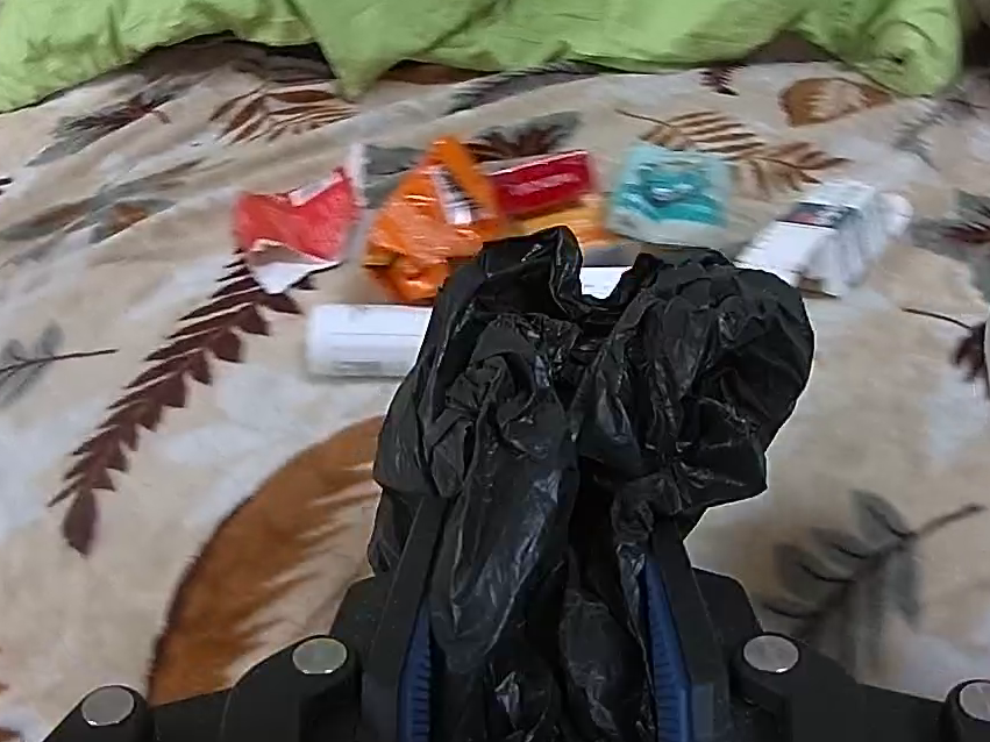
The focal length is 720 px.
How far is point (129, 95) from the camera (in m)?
0.556
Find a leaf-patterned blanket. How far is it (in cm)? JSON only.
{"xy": [40, 452], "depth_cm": 24.4}
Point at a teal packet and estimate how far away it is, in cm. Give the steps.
Location: (667, 195)
Endpoints: (615, 188), (727, 205)
Apparent span = sqrt((727 - 615)^2 + (205 - 188)^2) = 113 px
Physical span: about 5.6 cm
Distance = focal length * physical span / apparent span = 720 * 5.6 / 113 = 35.7 cm
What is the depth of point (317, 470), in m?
0.251
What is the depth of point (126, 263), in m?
0.357
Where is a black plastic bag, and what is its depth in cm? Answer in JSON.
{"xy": [563, 421], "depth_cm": 10.2}
